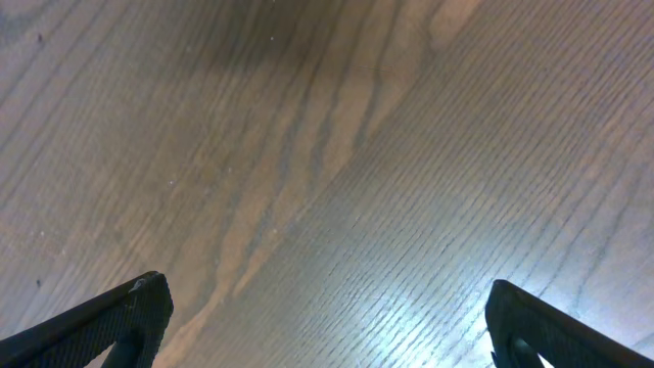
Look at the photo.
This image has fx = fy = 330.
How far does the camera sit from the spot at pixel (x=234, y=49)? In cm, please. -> 22.6 cm.
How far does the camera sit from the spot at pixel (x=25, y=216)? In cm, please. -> 27.0 cm.
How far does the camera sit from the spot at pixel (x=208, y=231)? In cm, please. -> 24.6 cm.
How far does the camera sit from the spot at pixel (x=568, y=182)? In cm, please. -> 20.4 cm.
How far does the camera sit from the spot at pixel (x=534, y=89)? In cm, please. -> 20.0 cm.
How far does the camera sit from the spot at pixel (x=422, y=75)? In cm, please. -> 21.0 cm.
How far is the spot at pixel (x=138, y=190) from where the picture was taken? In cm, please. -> 25.1 cm.
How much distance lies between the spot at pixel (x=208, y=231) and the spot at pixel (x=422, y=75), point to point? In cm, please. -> 18.5 cm.
